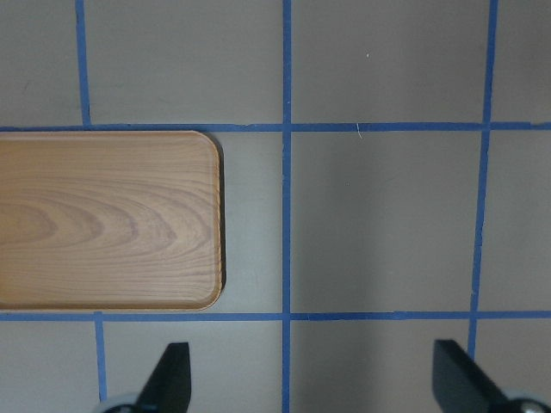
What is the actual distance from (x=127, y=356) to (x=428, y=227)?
421 millimetres

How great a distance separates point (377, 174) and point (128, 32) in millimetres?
342

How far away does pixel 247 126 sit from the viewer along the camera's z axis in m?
0.483

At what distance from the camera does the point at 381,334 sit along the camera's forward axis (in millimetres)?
516

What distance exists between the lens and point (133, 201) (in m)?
0.492

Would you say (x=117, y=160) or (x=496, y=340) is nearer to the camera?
(x=117, y=160)

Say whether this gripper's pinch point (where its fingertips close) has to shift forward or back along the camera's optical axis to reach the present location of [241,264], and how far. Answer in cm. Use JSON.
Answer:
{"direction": "forward", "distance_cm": 34.4}

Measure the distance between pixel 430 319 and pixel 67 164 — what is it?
19.54 inches

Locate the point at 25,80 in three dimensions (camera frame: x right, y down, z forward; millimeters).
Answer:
(-304, -150, 475)

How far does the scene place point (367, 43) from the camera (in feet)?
1.543

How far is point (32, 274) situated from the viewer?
1.652 ft

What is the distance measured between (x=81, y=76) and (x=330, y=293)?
40.5 cm

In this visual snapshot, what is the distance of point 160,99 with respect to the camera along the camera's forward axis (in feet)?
1.570

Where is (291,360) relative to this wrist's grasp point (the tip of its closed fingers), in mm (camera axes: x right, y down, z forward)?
(4, 145, 360)

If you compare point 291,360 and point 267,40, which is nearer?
point 267,40

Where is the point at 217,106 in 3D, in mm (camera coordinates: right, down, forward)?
(-75, -120, 480)

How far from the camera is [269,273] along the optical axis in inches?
19.91

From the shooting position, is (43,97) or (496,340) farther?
(496,340)

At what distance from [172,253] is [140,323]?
0.337 ft

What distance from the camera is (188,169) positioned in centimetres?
48.7

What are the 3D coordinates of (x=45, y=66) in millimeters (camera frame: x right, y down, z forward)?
(-279, -166, 473)

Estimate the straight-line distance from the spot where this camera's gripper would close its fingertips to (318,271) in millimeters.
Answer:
348

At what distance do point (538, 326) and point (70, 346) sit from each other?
0.610 metres

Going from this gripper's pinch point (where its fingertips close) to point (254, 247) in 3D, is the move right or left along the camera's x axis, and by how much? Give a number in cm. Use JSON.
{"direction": "left", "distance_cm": 4.3}

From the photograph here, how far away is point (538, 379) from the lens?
1.720ft
